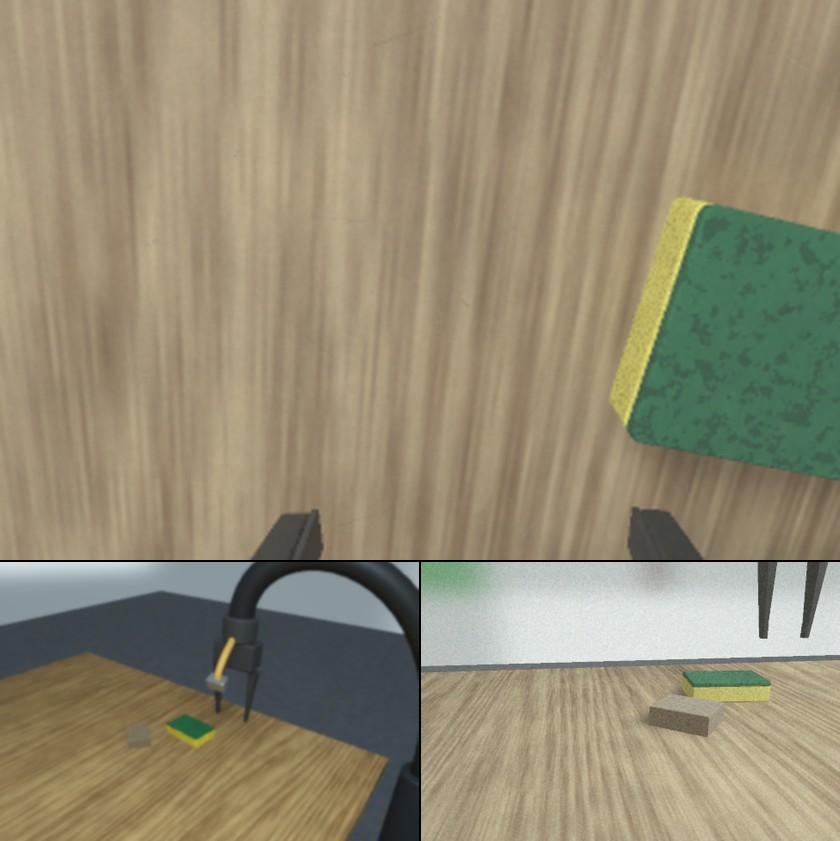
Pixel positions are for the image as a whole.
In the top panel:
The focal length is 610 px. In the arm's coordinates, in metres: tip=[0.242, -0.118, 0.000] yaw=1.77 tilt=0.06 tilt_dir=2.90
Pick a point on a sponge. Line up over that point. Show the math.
Sponge: at (824, 351)
Where the gripper would land: (467, 392)
Gap right in the image ≈ 0.097 m
Gap up in the image ≈ 0.022 m
Image right, in the arm's axes = (cos(yaw), sin(yaw)) = (cos(1.77), sin(1.77)) = (-0.198, 0.980)
Image up, in the arm's axes = (-sin(yaw), cos(yaw)) = (-0.980, -0.198)
Move = gap right * image right + gap up * image up = 0.097 * (-0.198, 0.980) + 0.022 * (-0.980, -0.198) = (-0.041, 0.091) m
Target = tip + move = (0.242, -0.118) + (-0.041, 0.091) = (0.201, -0.027) m
Distance to move = sqrt((-0.041)^2 + 0.091^2) = 0.100 m
Lined up to begin with (within 0.02 m)? 0.100 >= 0.02, so no
